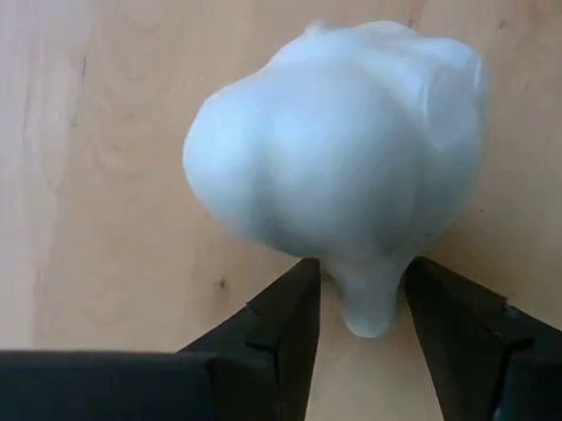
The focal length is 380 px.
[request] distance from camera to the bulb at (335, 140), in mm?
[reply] about 75 millimeters
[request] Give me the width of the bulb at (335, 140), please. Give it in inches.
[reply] about 2.3 inches
